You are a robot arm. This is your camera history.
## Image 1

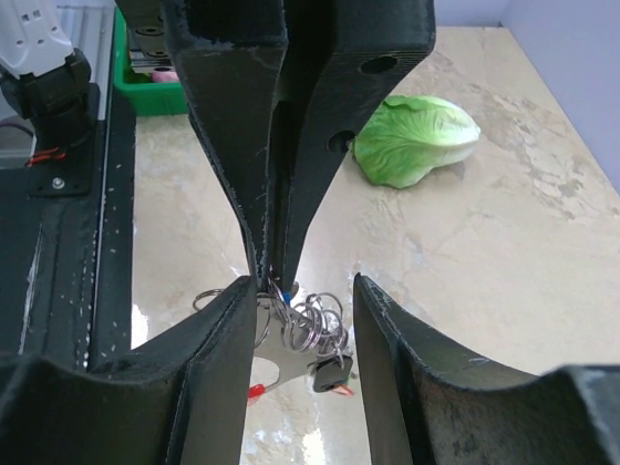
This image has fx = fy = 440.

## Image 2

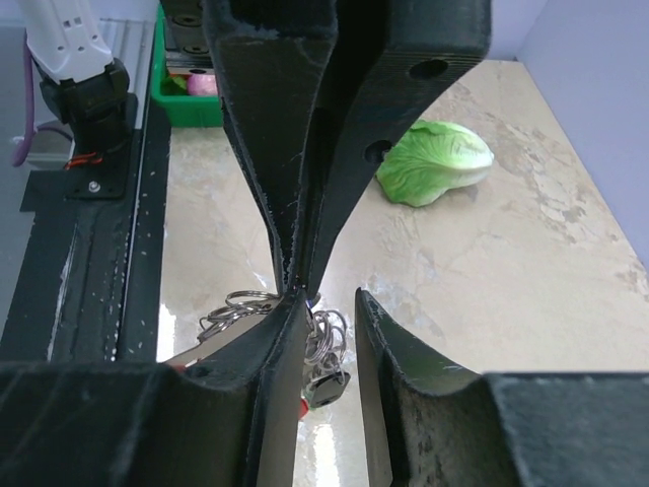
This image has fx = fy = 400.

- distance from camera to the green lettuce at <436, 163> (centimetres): 55.2
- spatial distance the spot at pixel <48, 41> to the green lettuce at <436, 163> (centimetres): 46.2
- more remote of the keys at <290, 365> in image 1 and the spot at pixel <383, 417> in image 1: keys at <290, 365> in image 1
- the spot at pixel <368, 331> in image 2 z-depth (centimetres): 10.3
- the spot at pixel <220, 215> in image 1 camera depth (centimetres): 55.2
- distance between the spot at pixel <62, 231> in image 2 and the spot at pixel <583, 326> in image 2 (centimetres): 68.8
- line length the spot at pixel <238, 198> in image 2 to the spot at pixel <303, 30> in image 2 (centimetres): 50.5
